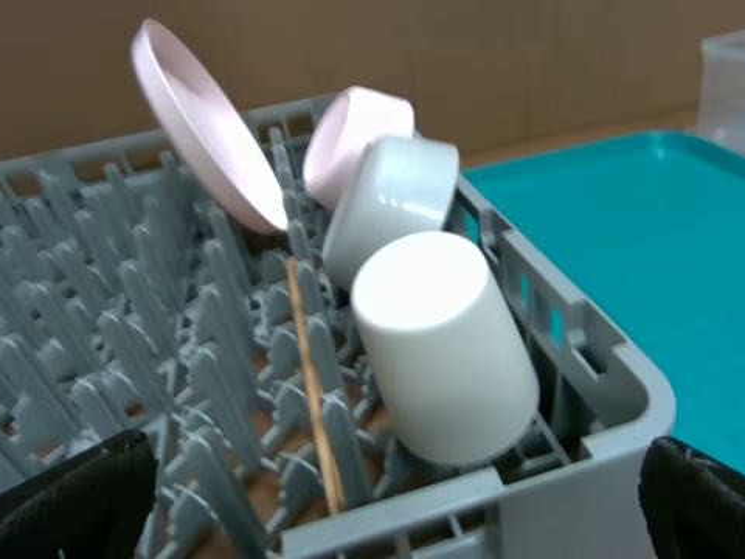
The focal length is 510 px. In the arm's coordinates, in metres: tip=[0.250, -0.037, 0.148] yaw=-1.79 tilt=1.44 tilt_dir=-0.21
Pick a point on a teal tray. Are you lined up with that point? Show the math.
Teal tray: pixel (733, 263)
Where the gripper would land, going straight down: below the image
Error right in the image ~ 0.237 m
Error up in the image ~ 0.260 m
Image right, in the arm's axes = (cos(yaw), sin(yaw)) = (cos(-1.79), sin(-1.79)) = (-0.217, -0.976)
Image up, in the arm's axes = (-sin(yaw), cos(yaw)) = (0.976, -0.217)
Move = error right * image right + error up * image up = 0.237 * (-0.217, -0.976) + 0.260 * (0.976, -0.217) = (0.202, -0.288) m
Target = tip + move = (0.250, -0.037) + (0.202, -0.288) = (0.452, -0.325) m
Distance to move = sqrt(0.202**2 + (-0.288)**2) = 0.352 m
Lined up (within 0.02 m)? 0.352 >= 0.02, so no
